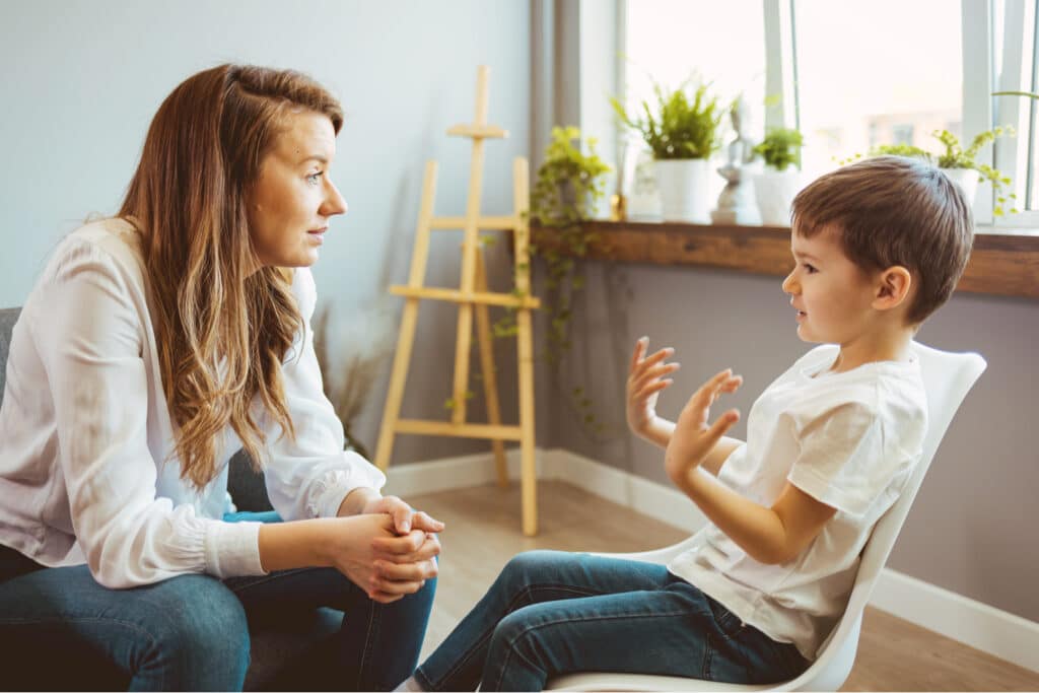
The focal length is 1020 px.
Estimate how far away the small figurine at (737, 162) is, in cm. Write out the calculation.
Edges: (737, 99), (746, 226)
True size ≈ 36.8 cm
Size in the image = sqrt((746 - 737)^2 + (226 - 99)^2) = 127 px
Distance from the camera = focal length * true size / size in the image = 1020 * 36.8 / 127 = 295.6 cm
